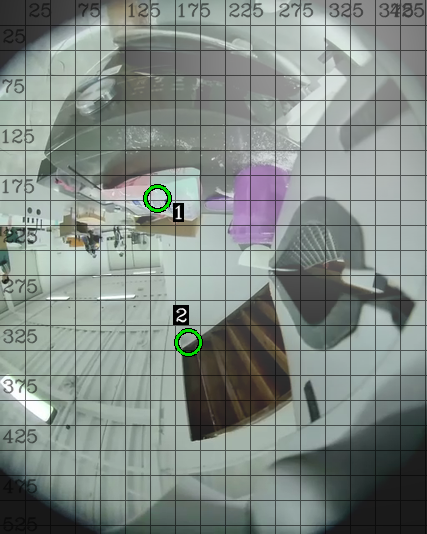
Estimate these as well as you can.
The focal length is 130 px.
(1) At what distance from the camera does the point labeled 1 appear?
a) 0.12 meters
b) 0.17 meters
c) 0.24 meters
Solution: c
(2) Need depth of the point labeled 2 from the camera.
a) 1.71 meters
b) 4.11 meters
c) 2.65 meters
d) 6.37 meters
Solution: a
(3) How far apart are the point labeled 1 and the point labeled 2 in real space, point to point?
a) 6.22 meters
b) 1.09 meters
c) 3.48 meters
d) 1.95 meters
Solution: d
